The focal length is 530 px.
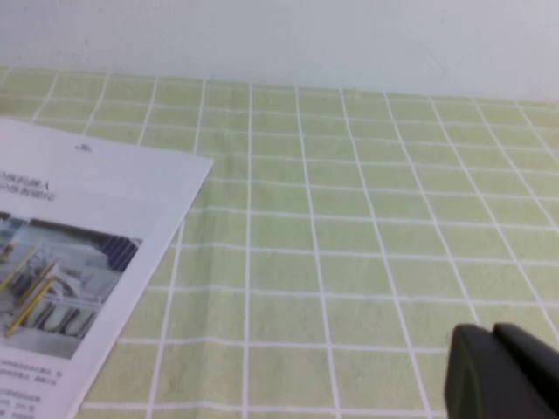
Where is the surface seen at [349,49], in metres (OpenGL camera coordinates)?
(0.073, 0.174, -0.540)

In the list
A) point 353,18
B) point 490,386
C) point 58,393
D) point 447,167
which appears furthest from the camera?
point 353,18

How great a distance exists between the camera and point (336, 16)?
1.705 ft

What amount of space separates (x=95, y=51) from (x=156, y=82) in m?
0.07

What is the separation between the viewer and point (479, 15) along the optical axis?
52.2 cm

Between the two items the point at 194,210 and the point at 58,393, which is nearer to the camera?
the point at 58,393

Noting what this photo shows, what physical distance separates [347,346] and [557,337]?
0.13m

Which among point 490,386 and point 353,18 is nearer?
point 490,386

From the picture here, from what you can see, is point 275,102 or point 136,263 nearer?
point 136,263

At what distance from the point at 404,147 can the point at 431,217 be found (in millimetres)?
102

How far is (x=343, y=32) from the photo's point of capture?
529 millimetres

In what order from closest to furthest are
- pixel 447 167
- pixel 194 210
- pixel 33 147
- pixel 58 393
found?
pixel 58 393 → pixel 194 210 → pixel 33 147 → pixel 447 167

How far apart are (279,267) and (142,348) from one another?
0.338ft

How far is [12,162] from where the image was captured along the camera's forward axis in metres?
0.41

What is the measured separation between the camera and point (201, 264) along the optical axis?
346 millimetres

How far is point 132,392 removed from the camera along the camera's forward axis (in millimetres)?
272

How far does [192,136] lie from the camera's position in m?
0.47

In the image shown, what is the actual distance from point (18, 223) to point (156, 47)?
25.3cm

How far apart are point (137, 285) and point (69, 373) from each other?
68 mm

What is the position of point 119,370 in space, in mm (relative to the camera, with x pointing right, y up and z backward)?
(-83, -79, -281)

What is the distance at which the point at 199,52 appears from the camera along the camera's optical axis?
1.767 ft

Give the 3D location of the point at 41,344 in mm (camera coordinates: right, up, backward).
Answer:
(-127, -67, -289)

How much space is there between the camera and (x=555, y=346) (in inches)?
12.69
